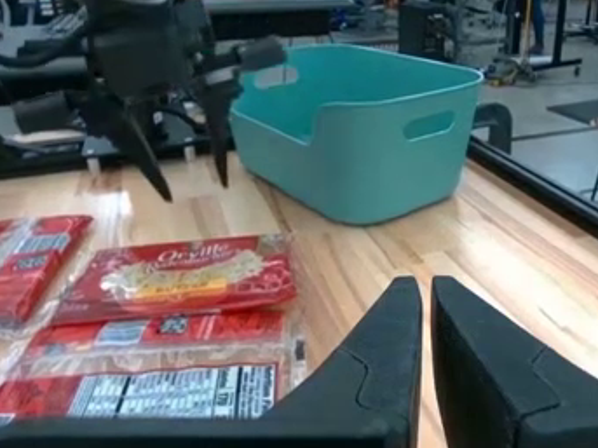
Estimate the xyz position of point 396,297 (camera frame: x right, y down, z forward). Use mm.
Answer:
(16, 12, 93)

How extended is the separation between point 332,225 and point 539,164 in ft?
8.281

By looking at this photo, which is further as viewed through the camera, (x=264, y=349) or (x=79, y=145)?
(x=79, y=145)

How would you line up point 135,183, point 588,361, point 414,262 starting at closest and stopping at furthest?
point 588,361, point 414,262, point 135,183

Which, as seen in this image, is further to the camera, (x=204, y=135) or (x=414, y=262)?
(x=204, y=135)

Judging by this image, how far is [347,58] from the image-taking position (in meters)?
0.668

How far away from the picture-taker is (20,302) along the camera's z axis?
0.425 meters

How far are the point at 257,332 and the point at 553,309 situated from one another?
8.14 inches

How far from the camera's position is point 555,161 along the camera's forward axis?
2767mm

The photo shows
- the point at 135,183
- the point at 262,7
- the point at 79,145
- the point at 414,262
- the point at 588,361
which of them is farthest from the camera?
the point at 262,7

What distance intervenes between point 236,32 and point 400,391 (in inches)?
39.63

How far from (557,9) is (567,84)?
1.917 ft

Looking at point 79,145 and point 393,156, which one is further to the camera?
point 79,145

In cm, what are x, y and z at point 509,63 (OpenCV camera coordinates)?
(163.4, -124.3, 417.9)

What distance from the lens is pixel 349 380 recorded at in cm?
6.6

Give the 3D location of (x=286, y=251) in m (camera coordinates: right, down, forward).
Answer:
(-0.008, 0.021, 0.450)

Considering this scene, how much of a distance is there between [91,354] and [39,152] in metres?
0.400

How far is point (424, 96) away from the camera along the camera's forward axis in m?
0.457

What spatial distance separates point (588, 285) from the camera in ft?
1.340

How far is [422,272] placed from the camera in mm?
443

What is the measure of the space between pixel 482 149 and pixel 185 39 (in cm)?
39.8

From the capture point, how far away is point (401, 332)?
7.9cm

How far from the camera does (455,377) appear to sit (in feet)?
0.267
